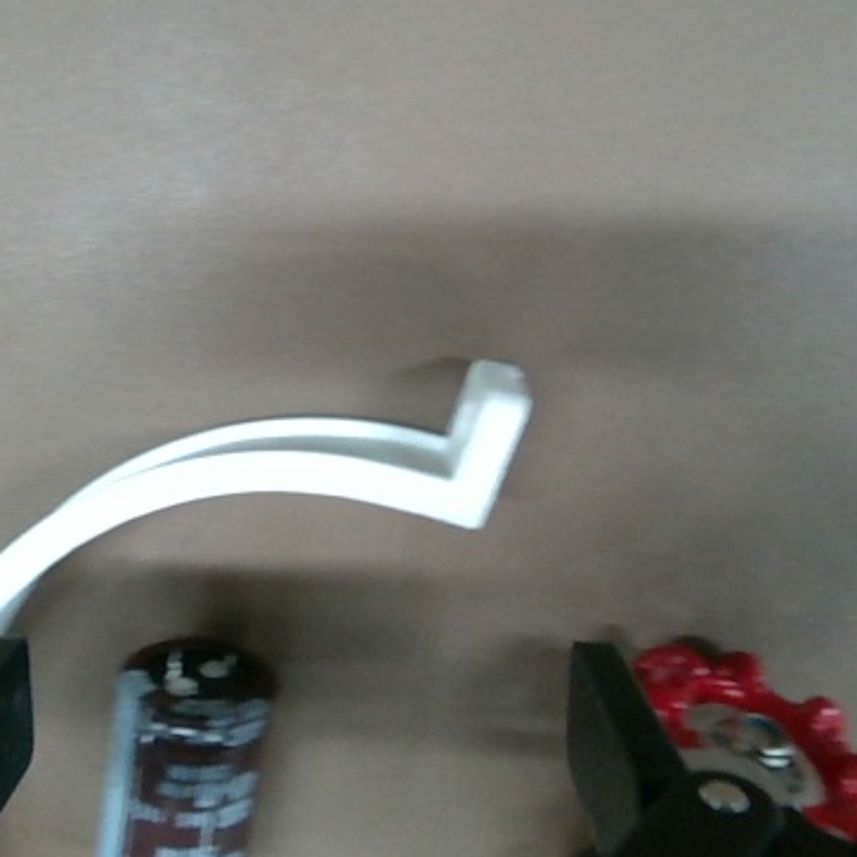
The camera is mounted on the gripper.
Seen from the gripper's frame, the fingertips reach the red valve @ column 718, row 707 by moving 76 millimeters right, 4 millimeters down and 1 millimeter forward.
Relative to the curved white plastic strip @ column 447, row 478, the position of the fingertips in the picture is lower.
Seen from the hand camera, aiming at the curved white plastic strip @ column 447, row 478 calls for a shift up.
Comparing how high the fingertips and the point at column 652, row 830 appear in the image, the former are higher.
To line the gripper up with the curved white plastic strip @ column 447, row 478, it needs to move 26 millimeters right.
